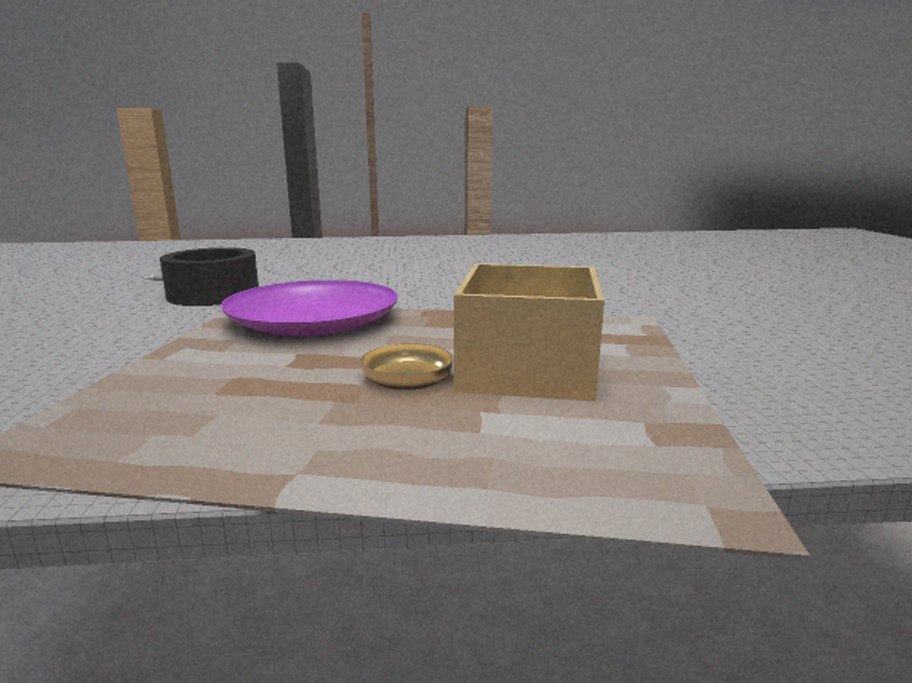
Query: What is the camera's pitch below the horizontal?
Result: 18 deg
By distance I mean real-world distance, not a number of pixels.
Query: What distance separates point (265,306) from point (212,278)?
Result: 8.0 cm
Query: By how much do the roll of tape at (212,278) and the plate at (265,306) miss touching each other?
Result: 4.9 cm
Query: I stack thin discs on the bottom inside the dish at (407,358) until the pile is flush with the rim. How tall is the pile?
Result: 1.2 cm
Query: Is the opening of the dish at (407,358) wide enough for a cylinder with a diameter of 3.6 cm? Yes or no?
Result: Yes
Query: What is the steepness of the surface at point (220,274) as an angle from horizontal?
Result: 90 deg
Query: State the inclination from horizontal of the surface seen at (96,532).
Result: 90 deg
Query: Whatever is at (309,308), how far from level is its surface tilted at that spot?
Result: 2 deg
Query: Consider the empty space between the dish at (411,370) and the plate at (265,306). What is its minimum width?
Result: 6.6 cm
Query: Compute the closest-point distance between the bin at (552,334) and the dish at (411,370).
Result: 0.5 cm
